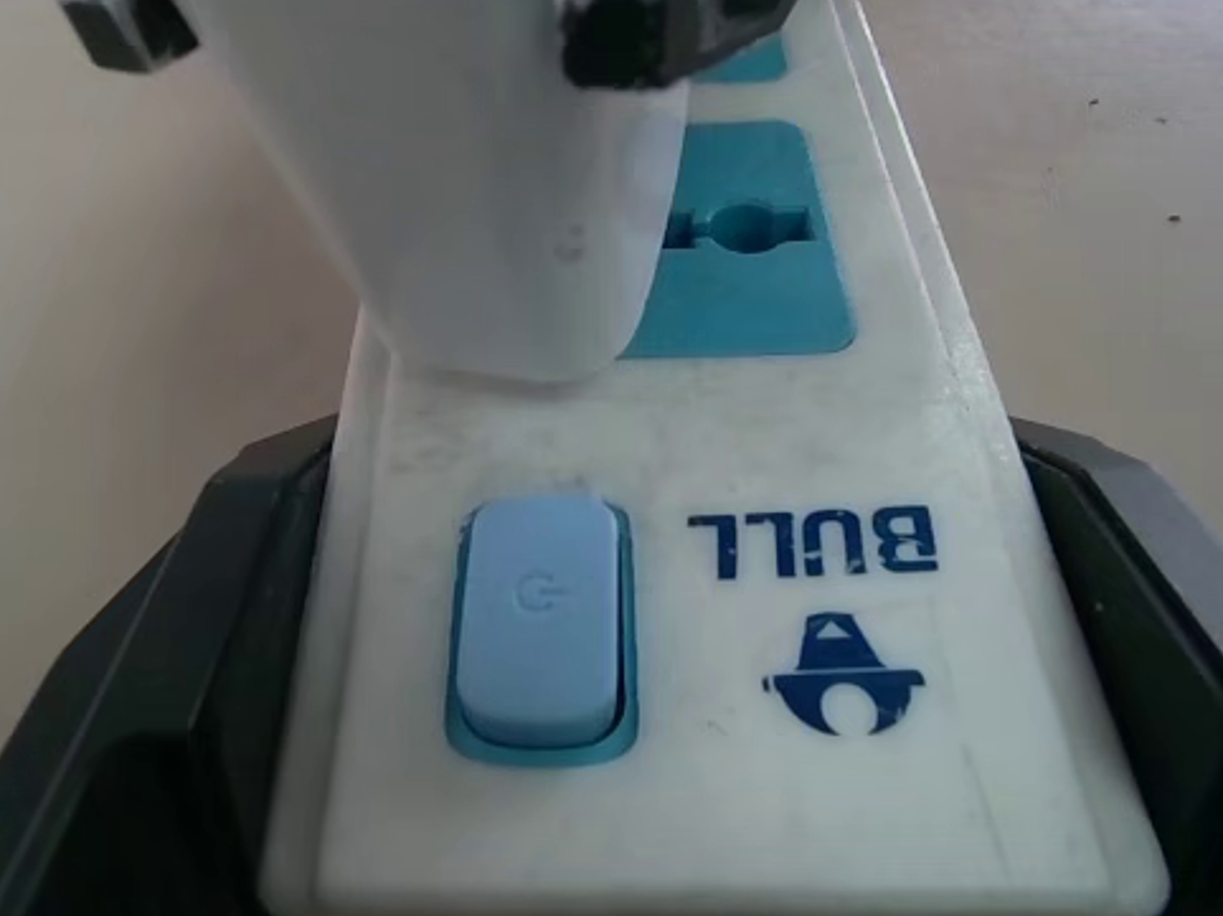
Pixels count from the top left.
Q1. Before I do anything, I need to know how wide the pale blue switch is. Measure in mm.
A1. Best guess: 12 millimetres.

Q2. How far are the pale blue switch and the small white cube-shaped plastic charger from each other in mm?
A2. About 39 millimetres, straight-line.

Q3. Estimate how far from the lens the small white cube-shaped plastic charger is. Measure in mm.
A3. Roughly 55 millimetres.

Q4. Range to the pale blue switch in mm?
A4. Roughly 72 millimetres.

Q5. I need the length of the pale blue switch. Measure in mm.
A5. Best guess, 19 millimetres.

